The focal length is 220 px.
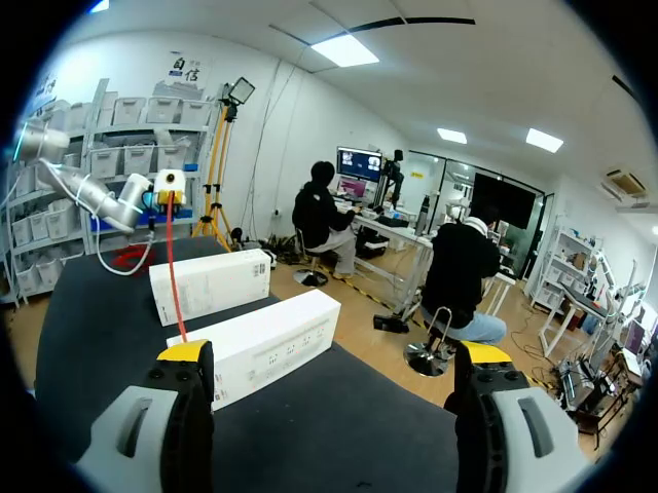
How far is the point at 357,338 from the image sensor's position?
5.111 feet

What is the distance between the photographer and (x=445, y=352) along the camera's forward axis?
1.300 m

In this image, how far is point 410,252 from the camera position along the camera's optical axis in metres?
3.994

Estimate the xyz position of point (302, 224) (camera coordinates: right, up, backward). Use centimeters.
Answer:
(-29.1, 24.7, -194.5)

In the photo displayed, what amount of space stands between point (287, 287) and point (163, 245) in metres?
1.516

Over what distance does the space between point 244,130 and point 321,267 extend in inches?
76.03

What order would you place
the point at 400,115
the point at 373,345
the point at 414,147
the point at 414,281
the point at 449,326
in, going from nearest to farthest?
the point at 449,326 → the point at 373,345 → the point at 414,281 → the point at 400,115 → the point at 414,147

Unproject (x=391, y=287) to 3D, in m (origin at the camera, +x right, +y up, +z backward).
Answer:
(0.666, -0.420, -2.486)

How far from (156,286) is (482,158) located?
6097 millimetres

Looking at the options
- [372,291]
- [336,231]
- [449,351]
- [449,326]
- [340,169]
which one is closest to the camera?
[449,326]

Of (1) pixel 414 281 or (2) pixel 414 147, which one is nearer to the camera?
(1) pixel 414 281

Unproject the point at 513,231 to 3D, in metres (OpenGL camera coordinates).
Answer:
(4.411, 0.494, -3.991)

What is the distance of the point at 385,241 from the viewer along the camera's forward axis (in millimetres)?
3399

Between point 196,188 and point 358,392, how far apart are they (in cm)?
234.8

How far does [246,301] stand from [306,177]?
3.039m

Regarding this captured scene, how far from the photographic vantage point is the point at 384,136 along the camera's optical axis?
14.264 feet

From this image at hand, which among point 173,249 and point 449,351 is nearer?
point 173,249

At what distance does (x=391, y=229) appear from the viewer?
185.0cm

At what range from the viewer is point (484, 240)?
99.6cm

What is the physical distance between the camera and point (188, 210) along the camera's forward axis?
1.625 meters

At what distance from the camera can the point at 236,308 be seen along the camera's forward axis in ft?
1.478

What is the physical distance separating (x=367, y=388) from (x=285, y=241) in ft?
9.179

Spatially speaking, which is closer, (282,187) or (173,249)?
(173,249)
